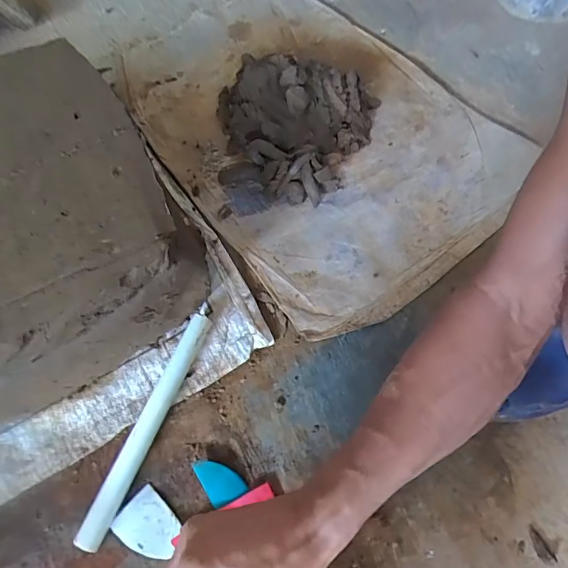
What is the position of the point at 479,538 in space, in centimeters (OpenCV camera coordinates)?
(19.8, 25.7, 42.7)

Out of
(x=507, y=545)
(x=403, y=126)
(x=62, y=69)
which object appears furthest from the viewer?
(x=403, y=126)

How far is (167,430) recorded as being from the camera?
0.49 metres

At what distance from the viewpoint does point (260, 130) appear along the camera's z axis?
61.8cm

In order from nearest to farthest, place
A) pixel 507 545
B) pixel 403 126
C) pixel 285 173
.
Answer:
pixel 507 545 < pixel 285 173 < pixel 403 126

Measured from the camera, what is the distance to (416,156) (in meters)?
0.64

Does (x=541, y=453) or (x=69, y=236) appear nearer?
(x=69, y=236)

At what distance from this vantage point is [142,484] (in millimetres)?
467

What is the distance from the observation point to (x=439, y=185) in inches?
24.21

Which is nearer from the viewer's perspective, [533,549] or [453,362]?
[453,362]

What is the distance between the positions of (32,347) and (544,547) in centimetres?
52.2

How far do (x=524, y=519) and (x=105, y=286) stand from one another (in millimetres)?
470

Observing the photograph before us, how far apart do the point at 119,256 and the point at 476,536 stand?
44.6 cm

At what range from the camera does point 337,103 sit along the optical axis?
64.7 centimetres

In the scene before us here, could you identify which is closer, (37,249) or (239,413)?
(37,249)

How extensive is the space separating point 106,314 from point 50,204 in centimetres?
11.9

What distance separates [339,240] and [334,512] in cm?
37.1

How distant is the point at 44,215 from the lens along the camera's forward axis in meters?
0.40

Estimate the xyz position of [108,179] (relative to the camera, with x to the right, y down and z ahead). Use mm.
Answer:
(-174, -104, 418)

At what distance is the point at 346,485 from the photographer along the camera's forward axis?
29.1cm

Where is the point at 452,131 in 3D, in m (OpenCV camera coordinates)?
(0.259, -0.233, 0.647)

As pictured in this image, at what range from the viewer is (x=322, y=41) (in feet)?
2.51

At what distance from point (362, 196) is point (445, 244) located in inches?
5.29
